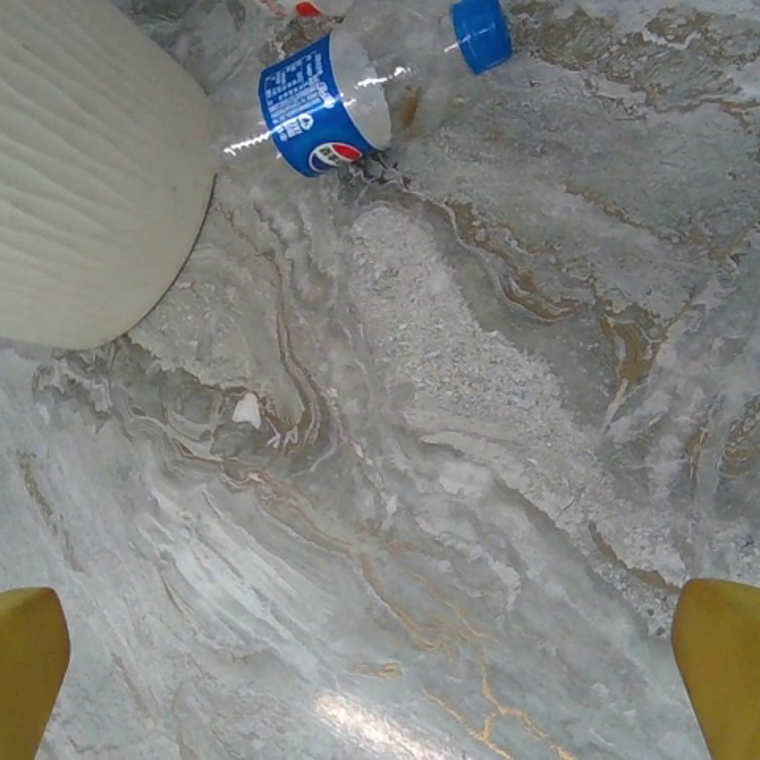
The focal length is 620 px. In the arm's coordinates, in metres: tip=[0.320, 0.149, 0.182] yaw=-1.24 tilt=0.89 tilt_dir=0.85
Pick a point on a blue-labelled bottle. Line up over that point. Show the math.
Blue-labelled bottle: pixel (379, 83)
Going straight down, the gripper lands at: (606, 584)
Gap right in the image: about -0.063 m
Gap up in the image: about 0.223 m
Image right, in the arm's axes = (cos(yaw), sin(yaw)) = (cos(-1.24), sin(-1.24)) = (0.325, -0.946)
Image up, in the arm's axes = (-sin(yaw), cos(yaw)) = (0.946, 0.325)
Move = gap right * image right + gap up * image up = -0.063 * (0.325, -0.946) + 0.223 * (0.946, 0.325) = (0.190, 0.132) m
New position = tip + move = (0.320, 0.149) + (0.190, 0.132) = (0.510, 0.281) m
Length of the move = sqrt(0.190^2 + 0.132^2) = 0.231 m
Lined up to begin with (within 0.02 m)? 0.231 >= 0.02, so no
